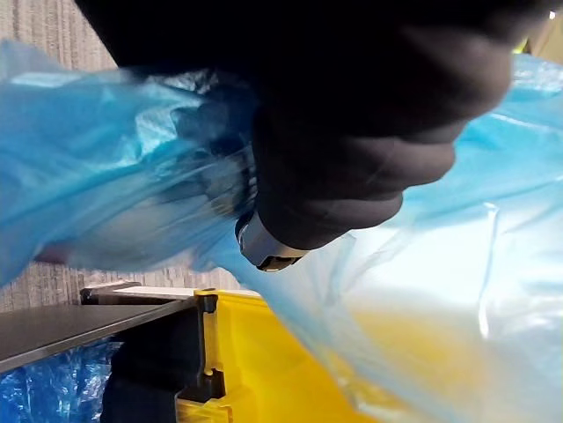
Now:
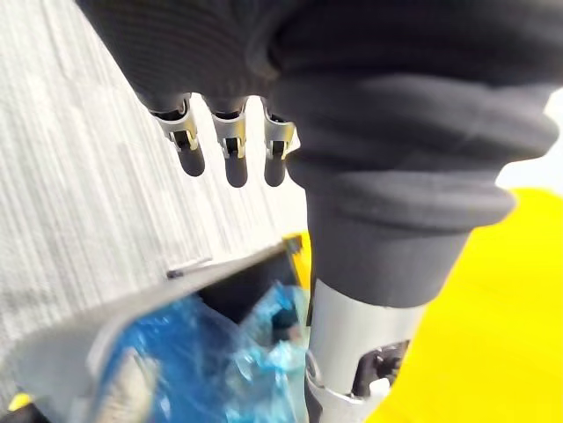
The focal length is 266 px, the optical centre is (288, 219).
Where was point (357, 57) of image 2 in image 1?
on the gripper
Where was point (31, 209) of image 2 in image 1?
out of view
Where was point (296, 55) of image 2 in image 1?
on the gripper
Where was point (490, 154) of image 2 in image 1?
on the gripper
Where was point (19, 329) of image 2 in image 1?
out of view
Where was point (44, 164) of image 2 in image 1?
out of view
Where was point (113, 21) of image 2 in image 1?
on the gripper
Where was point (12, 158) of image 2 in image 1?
out of view
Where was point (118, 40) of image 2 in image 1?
on the gripper
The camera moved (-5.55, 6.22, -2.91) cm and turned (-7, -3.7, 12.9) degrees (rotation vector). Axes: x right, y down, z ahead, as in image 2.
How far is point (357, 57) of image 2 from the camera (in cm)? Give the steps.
Match in image 1: it moves with the camera, so can't triangulate
Depth by eye ≈ 4.9 cm
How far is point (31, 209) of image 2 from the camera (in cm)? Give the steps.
Match in image 1: out of view, so can't triangulate
Depth by eye ≈ 42.5 cm
